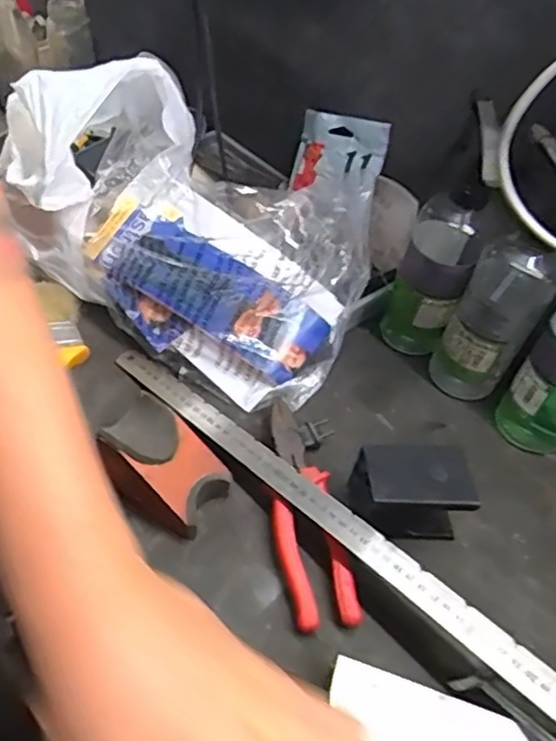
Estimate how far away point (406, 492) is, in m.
0.467
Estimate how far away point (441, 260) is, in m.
0.566
